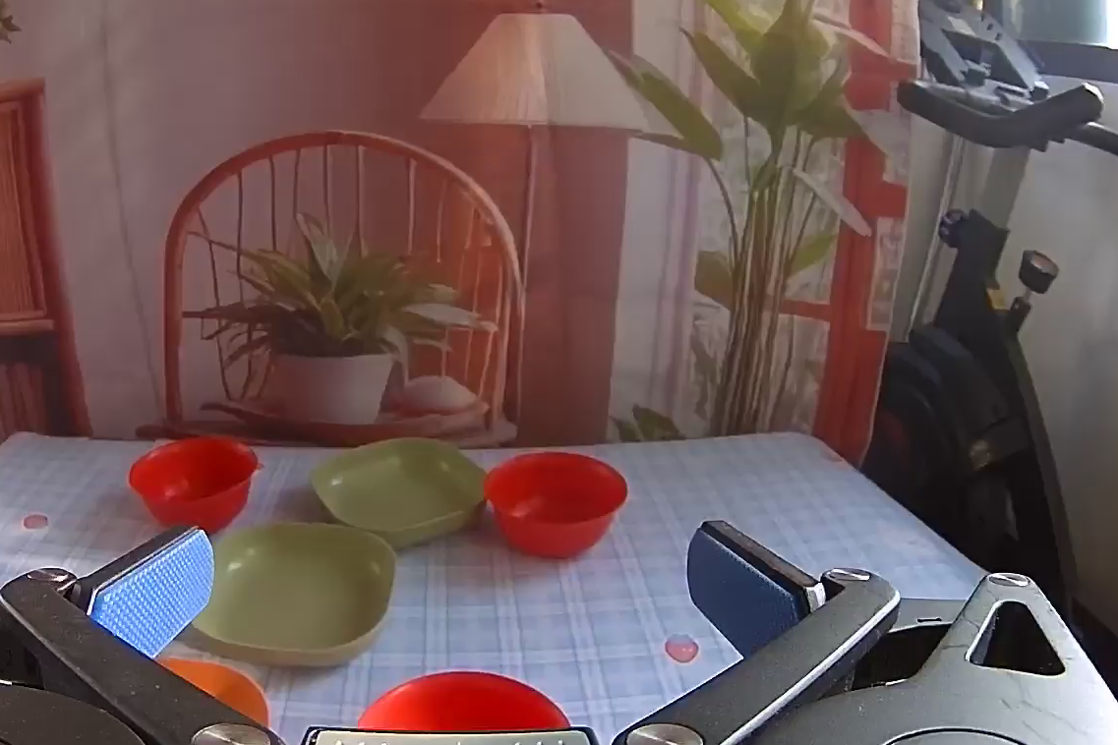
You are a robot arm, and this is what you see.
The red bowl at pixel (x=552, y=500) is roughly 11.1 centimeters across.
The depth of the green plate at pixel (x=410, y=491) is 68.2 centimeters.
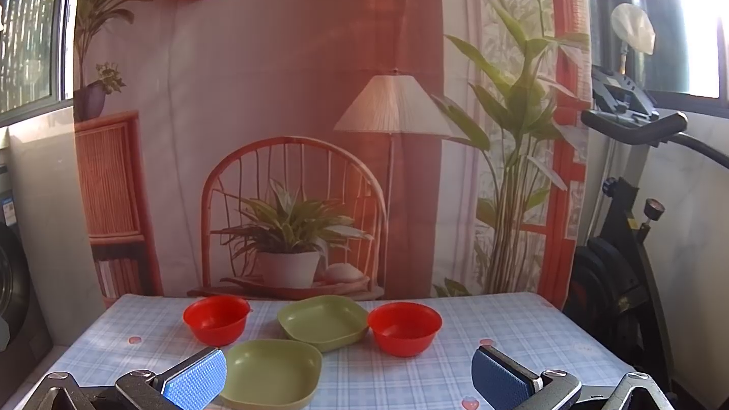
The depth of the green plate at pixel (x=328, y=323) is 68.4 centimeters.
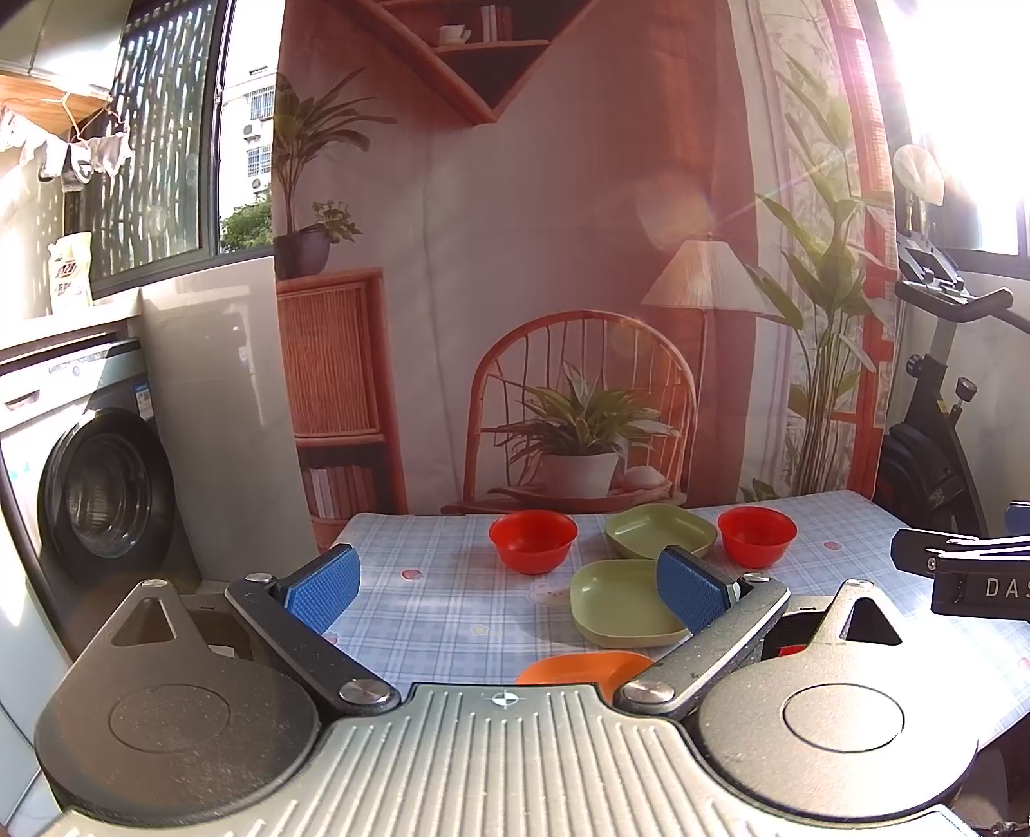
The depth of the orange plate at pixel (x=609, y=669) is 42.4 centimeters.
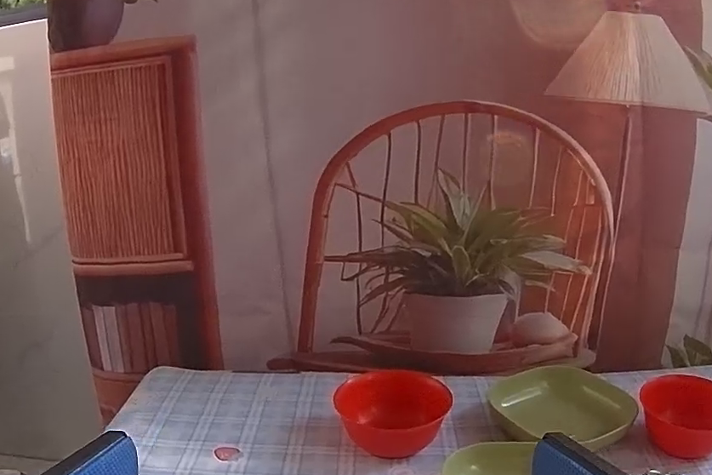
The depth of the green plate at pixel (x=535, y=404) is 67.7 centimeters.
